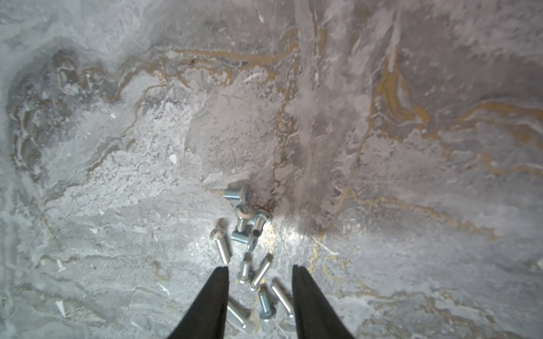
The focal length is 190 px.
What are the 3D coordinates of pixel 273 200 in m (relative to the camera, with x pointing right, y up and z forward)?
(0.001, -0.017, 0.115)

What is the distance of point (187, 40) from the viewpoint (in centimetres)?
10.0

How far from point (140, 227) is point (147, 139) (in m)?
0.062

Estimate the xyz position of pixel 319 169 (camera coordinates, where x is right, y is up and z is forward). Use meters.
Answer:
(0.026, 0.000, 0.106)

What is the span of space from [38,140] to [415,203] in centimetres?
24.8

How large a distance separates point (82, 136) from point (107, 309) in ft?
0.466

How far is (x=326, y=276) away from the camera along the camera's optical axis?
12.2 centimetres

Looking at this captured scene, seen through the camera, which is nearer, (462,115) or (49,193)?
(462,115)

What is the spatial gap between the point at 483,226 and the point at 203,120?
0.503 ft

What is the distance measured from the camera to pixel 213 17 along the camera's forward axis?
0.312 feet

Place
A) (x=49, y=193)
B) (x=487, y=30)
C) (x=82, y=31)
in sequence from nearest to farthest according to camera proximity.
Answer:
(x=487, y=30), (x=82, y=31), (x=49, y=193)

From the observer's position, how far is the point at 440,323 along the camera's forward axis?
0.118m

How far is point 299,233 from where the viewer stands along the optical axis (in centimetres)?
11.7

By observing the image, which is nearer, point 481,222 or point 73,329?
point 481,222

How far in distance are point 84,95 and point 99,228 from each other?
91 millimetres

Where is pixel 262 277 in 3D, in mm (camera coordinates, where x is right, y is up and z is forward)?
(-6, -65, 125)

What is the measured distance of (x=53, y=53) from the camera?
0.113 m

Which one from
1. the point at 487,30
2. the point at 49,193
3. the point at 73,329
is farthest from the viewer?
the point at 73,329

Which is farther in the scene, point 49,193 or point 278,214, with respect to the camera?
point 49,193

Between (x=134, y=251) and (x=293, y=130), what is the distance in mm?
144

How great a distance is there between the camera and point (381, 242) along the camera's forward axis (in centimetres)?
11.1

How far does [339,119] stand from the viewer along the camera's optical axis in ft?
0.323

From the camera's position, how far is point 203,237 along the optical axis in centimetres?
12.9
